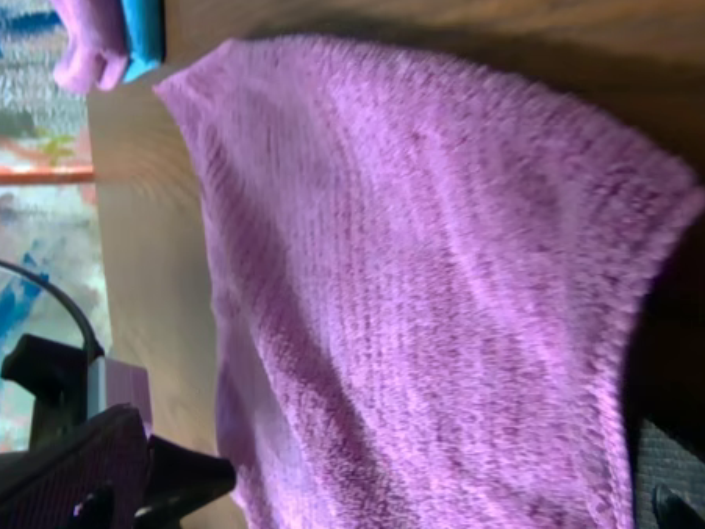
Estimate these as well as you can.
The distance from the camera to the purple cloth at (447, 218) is 131 millimetres.
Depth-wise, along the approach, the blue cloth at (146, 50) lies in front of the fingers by 330 millimetres.
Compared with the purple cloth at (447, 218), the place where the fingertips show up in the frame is lower.
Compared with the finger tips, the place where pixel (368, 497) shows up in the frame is lower.
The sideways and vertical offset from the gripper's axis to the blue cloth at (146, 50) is 172 millimetres to the left and 53 millimetres up.
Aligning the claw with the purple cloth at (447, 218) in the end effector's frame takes 18 millimetres to the right and 25 millimetres up.
